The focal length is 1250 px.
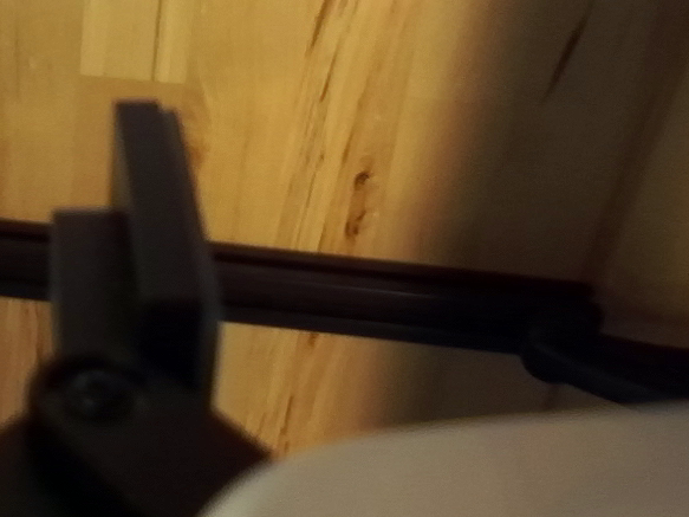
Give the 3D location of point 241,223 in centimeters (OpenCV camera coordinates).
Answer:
(-3.5, -1.2, 44.1)

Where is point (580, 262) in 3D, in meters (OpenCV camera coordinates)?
(0.077, 0.000, 0.463)

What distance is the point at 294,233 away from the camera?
44.5 cm

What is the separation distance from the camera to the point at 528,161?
44.1 centimetres

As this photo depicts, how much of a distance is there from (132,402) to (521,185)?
0.353 meters

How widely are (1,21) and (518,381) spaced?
22.4 cm

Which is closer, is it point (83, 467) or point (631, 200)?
point (83, 467)

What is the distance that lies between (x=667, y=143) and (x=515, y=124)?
0.158 feet

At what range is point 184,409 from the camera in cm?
10.2

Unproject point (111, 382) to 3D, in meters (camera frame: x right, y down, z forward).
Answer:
(-0.019, 0.010, 0.104)

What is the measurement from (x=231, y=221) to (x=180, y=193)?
0.317 m

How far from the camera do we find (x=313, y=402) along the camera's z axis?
47.8 centimetres

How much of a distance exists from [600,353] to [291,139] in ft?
0.401

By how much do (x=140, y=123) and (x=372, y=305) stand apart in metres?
0.319

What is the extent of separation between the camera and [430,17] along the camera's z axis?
0.410 meters

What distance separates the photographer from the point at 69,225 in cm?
13.0

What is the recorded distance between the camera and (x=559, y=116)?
43.3 centimetres

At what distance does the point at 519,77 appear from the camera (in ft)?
1.393

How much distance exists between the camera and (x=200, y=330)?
11.0cm
